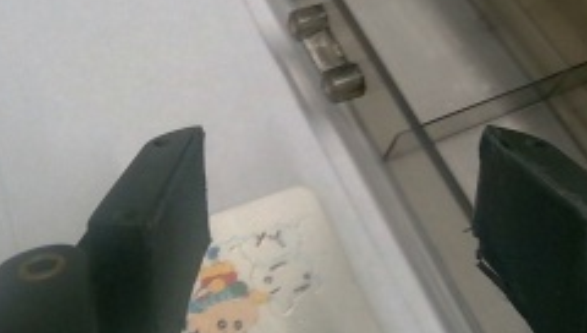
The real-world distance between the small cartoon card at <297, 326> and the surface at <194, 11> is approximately 4.5 inches.
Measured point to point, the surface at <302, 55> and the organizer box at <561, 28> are 3.5 inches apart.
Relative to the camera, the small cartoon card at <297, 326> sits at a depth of 5.4 inches.
